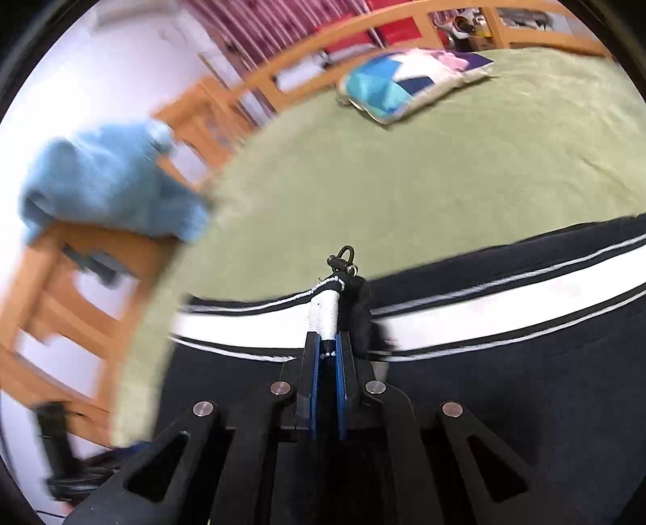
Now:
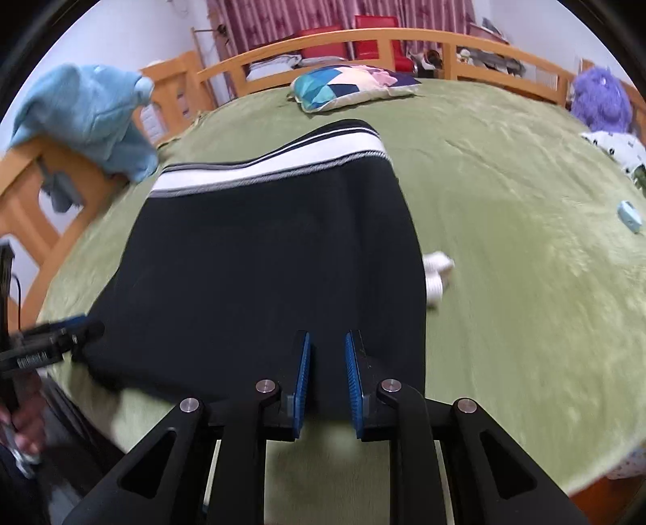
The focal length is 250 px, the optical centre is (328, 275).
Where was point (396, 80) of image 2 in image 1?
[466, 62]
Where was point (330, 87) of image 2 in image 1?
[399, 84]
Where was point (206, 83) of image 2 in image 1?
[236, 105]
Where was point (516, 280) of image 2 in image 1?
out of view
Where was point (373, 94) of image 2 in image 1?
[449, 85]
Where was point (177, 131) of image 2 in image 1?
[221, 166]
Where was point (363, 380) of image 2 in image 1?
on the gripper
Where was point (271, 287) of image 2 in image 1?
out of view
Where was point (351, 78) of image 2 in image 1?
[418, 68]
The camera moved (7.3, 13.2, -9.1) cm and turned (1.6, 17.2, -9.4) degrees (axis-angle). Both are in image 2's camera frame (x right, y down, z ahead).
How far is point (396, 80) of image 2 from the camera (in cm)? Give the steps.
In image 1: (466, 62)
Lens distortion: too large to triangulate
Depth by eye ~ 51.7 cm
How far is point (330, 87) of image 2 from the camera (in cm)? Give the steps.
In image 1: (399, 84)
Lens distortion: too large to triangulate
Depth by eye ~ 49.1 cm
